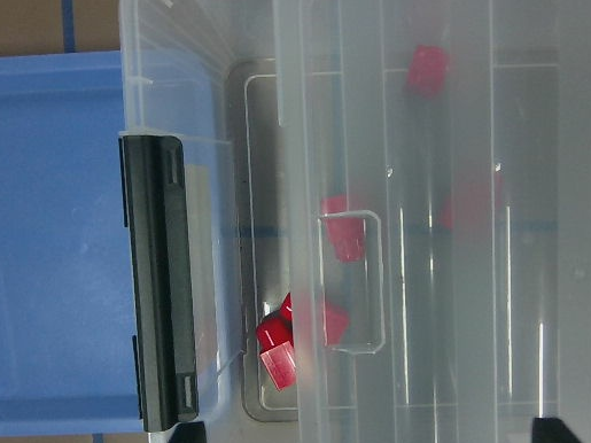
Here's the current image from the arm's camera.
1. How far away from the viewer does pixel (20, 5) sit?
48.6 centimetres
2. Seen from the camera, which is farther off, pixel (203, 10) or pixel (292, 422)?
pixel (292, 422)
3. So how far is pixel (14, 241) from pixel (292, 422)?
30.5 centimetres
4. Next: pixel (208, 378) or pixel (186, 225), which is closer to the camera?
pixel (186, 225)
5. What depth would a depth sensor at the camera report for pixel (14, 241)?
50.0 centimetres
